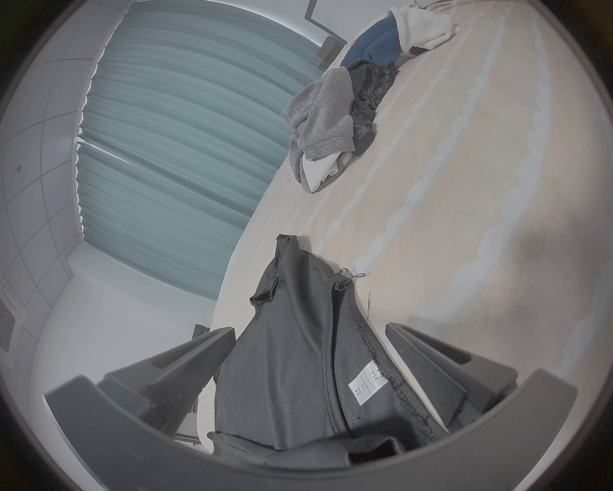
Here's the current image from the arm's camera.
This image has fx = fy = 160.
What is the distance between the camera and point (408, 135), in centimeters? 15.1
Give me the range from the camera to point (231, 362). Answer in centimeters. 34.6
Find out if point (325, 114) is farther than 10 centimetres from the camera Yes.
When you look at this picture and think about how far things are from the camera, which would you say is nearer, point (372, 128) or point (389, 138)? point (389, 138)
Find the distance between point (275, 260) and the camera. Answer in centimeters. 30.6
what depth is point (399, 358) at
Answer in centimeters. 8.8
